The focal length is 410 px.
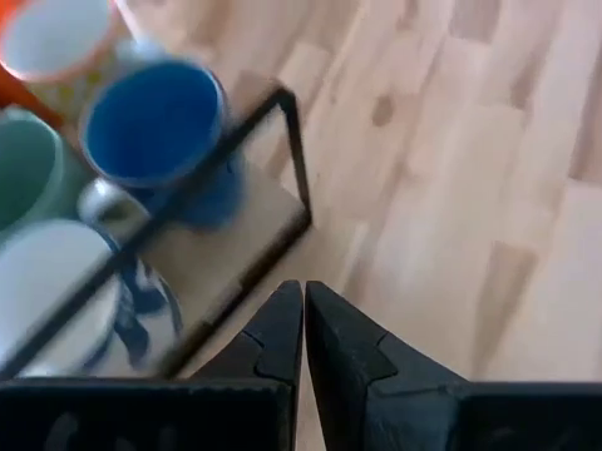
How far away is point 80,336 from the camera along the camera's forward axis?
17.8cm

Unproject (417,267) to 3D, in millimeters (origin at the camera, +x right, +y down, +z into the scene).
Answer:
(91, 33, 327)

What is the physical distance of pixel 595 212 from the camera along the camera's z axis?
1.075 feet

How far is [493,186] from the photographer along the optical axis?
34.4cm

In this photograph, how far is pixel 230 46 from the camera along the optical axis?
1.408 feet

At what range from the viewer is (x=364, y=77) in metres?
0.396

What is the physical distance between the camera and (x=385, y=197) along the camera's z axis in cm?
35.1

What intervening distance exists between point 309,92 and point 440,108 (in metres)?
0.122

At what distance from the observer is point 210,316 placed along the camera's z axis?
0.949 ft

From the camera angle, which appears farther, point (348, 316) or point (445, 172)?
point (445, 172)

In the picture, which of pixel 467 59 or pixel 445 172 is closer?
pixel 445 172

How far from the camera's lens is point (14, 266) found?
198 millimetres

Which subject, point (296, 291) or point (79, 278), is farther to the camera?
point (79, 278)

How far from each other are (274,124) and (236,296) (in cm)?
17.0

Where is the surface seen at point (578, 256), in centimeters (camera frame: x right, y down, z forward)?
(20.7, 2.3, 31.8)

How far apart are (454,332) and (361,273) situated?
8.0cm

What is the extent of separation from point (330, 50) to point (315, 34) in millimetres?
28

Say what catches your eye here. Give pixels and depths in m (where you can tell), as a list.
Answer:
- blue mug [153, 125]: 0.271 m
- black wire rack [292, 138]
- white-and-blue mug [42, 295]: 0.190 m
